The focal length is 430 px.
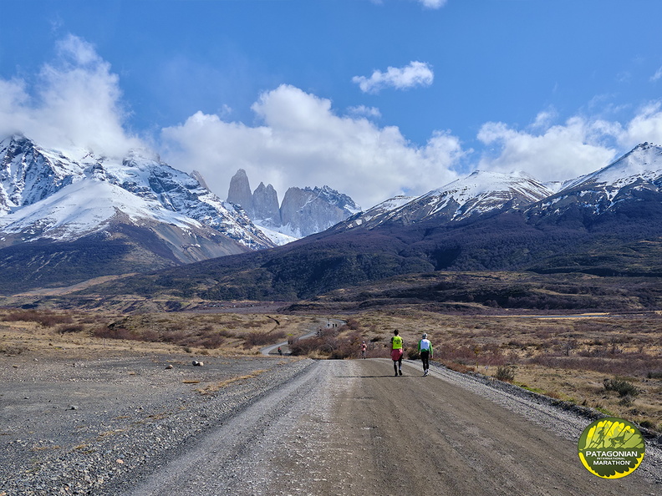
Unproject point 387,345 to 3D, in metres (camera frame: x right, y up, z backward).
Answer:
(6.04, -10.43, -46.31)

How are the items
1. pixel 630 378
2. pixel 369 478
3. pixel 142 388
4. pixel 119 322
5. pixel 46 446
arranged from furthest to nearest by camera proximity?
pixel 119 322
pixel 630 378
pixel 142 388
pixel 46 446
pixel 369 478

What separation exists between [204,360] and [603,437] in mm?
25756

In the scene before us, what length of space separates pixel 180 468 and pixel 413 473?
3788mm

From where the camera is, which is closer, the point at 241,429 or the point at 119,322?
the point at 241,429

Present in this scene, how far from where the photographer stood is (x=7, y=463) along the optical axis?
291 inches

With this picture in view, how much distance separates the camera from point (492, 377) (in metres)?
20.3

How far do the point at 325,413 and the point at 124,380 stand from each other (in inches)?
441

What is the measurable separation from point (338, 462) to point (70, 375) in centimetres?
1617

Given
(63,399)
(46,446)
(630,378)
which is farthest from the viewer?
(630,378)

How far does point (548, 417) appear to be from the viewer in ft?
35.6

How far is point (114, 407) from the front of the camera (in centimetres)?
1285

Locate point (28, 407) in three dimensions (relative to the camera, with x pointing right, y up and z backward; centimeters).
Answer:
(-871, -459, -1246)

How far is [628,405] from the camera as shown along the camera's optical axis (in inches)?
569

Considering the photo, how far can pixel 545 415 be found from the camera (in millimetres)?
11141

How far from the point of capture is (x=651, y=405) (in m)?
14.7

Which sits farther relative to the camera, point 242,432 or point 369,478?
point 242,432

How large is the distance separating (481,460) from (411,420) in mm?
2925

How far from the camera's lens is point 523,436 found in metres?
9.02

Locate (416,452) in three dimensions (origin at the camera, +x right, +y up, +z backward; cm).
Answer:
(154, -368, -778)

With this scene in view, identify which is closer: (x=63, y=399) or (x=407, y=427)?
(x=407, y=427)

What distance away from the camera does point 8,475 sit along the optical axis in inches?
267

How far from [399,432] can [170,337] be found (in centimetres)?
4576
